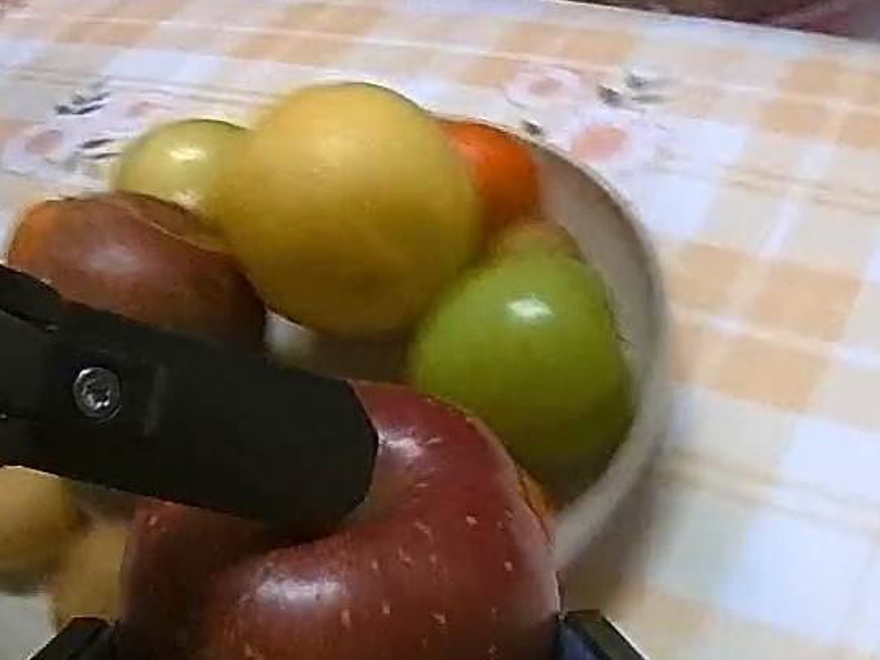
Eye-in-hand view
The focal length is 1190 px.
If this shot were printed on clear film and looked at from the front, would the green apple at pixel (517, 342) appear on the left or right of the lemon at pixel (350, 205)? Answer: right
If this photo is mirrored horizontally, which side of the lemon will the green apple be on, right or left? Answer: left
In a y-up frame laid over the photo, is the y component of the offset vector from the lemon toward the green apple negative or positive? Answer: negative
